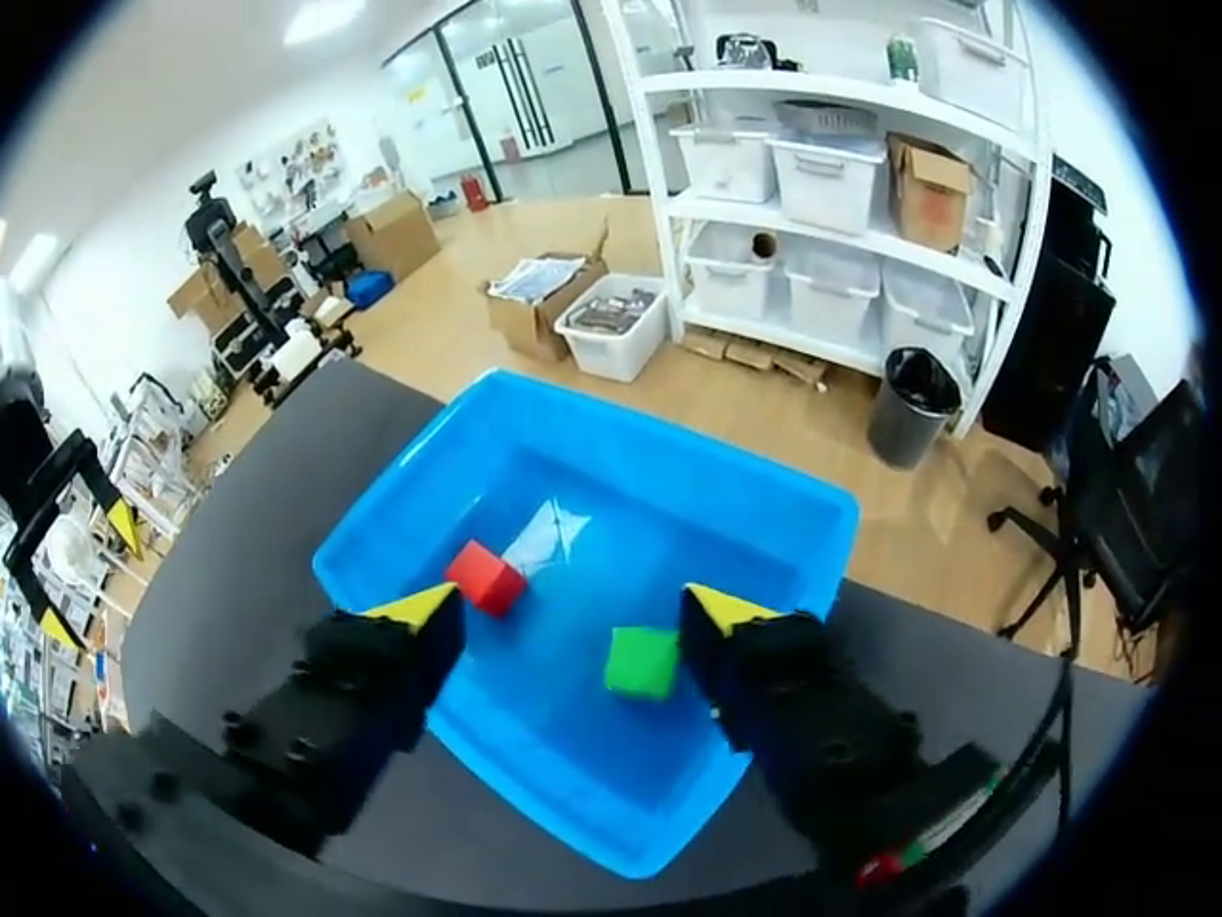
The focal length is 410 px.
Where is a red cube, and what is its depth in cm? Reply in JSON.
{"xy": [489, 583], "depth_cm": 19.9}
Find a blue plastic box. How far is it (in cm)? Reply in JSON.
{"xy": [613, 505], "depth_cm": 24.5}
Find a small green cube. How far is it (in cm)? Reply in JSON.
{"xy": [642, 660], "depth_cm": 15.9}
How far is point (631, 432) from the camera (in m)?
0.203
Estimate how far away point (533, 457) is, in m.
0.282
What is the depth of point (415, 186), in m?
3.385
